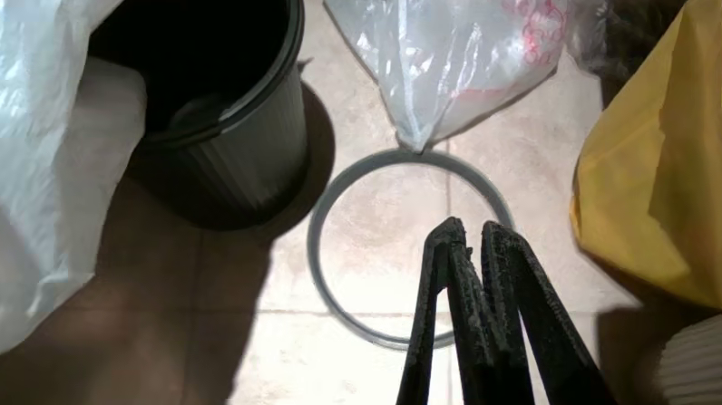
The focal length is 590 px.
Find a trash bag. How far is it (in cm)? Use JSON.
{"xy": [456, 8], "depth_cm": 73.8}
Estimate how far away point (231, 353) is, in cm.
66.1
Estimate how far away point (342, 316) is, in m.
0.680
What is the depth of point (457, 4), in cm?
74.0
